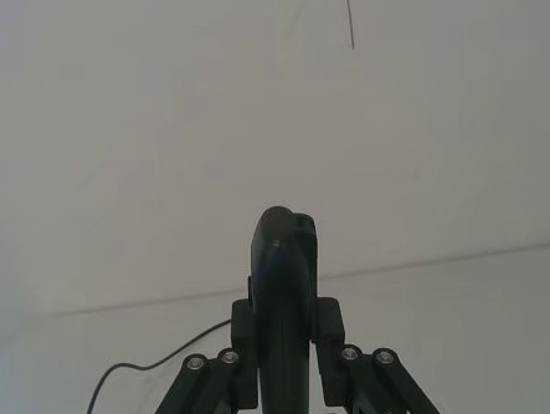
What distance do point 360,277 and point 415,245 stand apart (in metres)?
0.091

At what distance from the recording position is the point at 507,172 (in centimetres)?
62.6

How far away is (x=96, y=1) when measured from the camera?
2.116 ft

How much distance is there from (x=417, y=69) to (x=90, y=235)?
59.4 centimetres

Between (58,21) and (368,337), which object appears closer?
(368,337)

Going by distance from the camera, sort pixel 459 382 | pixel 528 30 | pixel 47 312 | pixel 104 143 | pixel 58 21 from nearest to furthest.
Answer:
pixel 459 382 < pixel 528 30 < pixel 58 21 < pixel 104 143 < pixel 47 312

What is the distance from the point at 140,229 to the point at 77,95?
23.3 centimetres

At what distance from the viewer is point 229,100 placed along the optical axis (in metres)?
0.667

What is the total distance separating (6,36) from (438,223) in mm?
671

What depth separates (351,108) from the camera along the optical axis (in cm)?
63.5

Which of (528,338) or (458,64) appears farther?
(458,64)

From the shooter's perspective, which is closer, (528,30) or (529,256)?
(528,30)

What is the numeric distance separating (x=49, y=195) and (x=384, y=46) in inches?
23.21

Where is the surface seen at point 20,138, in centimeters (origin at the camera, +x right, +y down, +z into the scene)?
(-41.1, -11.0, 77.8)

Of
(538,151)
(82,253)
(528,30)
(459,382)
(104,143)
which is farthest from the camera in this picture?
(82,253)

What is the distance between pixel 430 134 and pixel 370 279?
0.217 meters

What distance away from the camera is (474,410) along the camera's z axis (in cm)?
44.7

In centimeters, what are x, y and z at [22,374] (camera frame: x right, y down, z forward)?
(-40.0, 26.6, 75.5)

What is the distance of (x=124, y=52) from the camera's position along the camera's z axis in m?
0.670

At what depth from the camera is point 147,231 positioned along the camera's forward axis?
808 millimetres

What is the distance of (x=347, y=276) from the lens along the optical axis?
0.730m

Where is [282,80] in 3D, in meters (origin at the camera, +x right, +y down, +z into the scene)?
(0.009, -0.164, 0.638)

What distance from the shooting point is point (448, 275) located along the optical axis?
2.134ft
